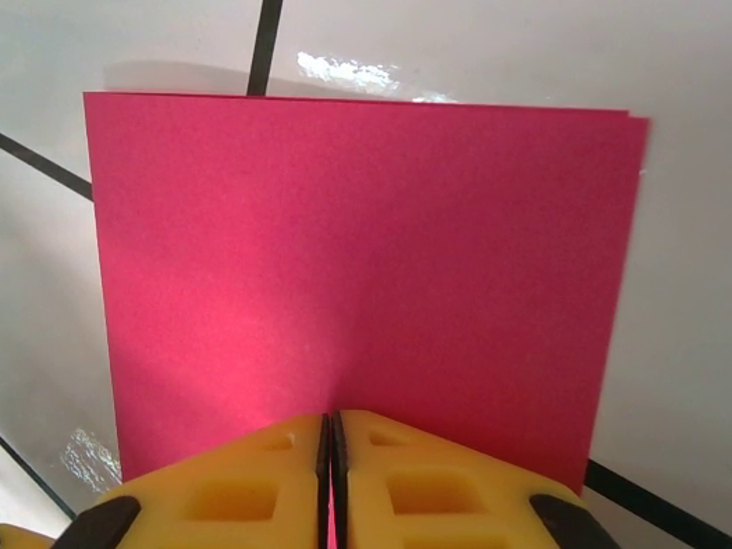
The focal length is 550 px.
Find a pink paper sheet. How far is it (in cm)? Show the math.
Location: (402, 260)
Endpoints: (357, 407), (366, 101)
Apparent span = √((366 − 357)² + (407 − 101)²) = 306 px
True span ≈ 4.9 cm
Distance from the camera = focal length × true span ÷ apparent span = 550 × 4.9 ÷ 306 = 8.8 cm
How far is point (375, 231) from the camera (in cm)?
8.2
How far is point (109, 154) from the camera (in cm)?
11.2
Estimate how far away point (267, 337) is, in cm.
9.8
